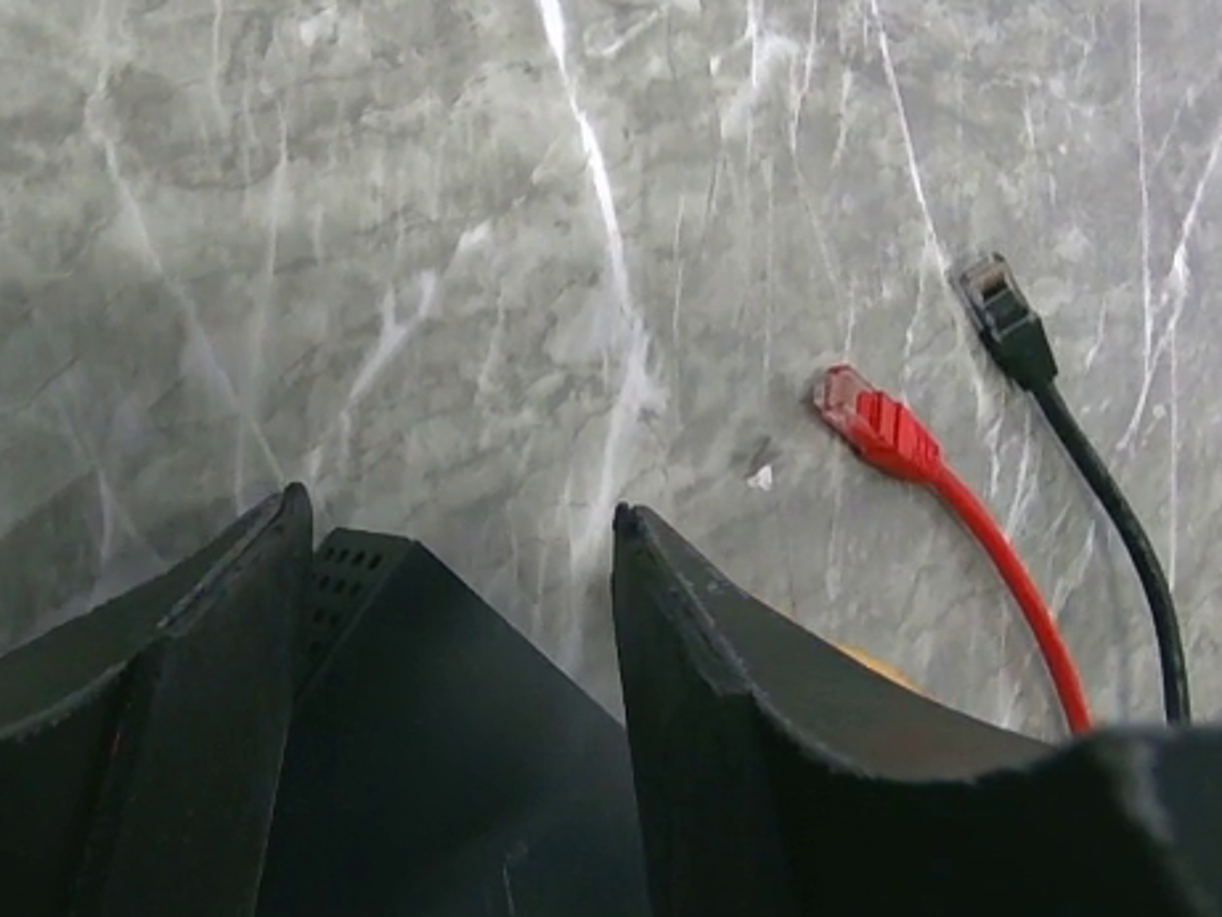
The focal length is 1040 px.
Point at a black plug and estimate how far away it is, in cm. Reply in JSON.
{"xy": [1011, 327], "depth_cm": 28.3}
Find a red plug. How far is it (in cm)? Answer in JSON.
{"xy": [868, 417], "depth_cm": 25.0}
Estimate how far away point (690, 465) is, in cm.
21.6
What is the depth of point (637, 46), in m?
0.212
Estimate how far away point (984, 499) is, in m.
0.282
